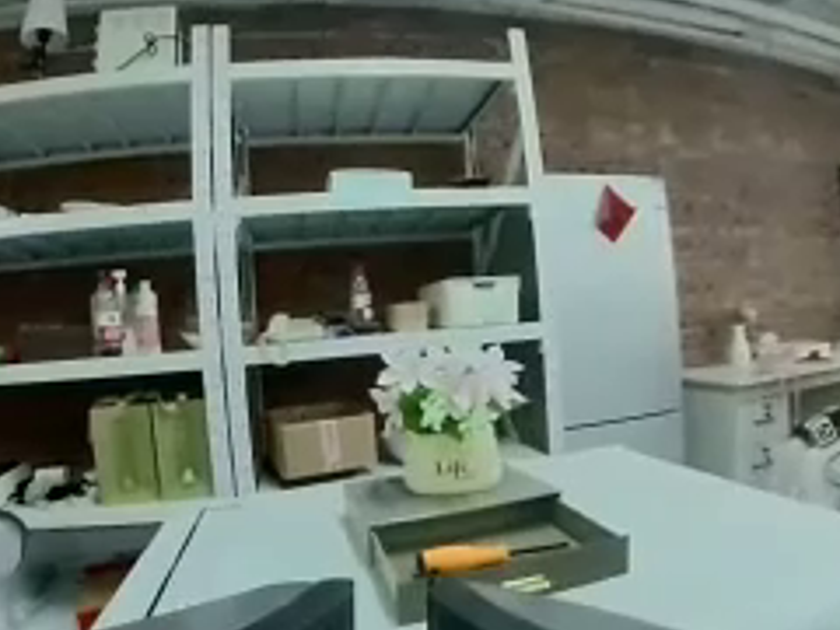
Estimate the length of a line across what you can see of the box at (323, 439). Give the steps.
Real size ≈ 31.0 cm
Edges: (267, 447), (375, 433)
Size in the image = √((375 - 267)² + (447 - 433)²) = 109 px
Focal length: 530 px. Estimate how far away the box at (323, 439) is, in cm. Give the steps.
Distance from the camera = focal length · real size / size in the image = 530 · 31.0 / 109 = 150.7 cm
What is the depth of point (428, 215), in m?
1.733
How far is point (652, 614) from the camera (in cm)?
39.3
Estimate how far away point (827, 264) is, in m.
2.669
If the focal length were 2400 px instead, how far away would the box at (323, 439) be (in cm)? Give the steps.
Distance from the camera = focal length · real size / size in the image = 2400 · 31.0 / 109 = 682.6 cm
